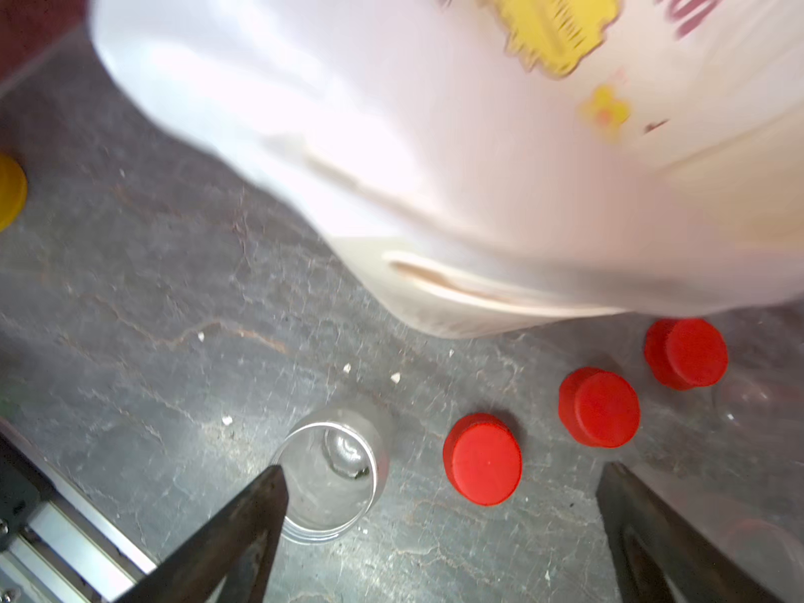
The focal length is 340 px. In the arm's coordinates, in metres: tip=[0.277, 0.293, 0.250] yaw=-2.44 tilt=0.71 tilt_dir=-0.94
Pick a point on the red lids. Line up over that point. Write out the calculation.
Red lids: pixel (482, 459)
Where the gripper would land: (425, 416)
Gap right in the picture ≈ 0.051 m
Gap up in the picture ≈ -0.031 m
Picture right, in the arm's axes = (cos(yaw), sin(yaw)) = (cos(-2.44), sin(-2.44)) = (-0.764, -0.645)
Picture up, in the arm's axes = (-sin(yaw), cos(yaw)) = (0.645, -0.764)
Move = gap right × picture right + gap up × picture up = 0.051 × (-0.764, -0.645) + (-0.031) × (0.645, -0.764) = (-0.059, -0.009) m
Target = tip + move = (0.277, 0.293) + (-0.059, -0.009) = (0.218, 0.284) m
Distance to move = √((-0.059)² + (-0.009)²) = 0.060 m
Lined up to begin with (within 0.02 m)? 0.060 ≥ 0.02, so no
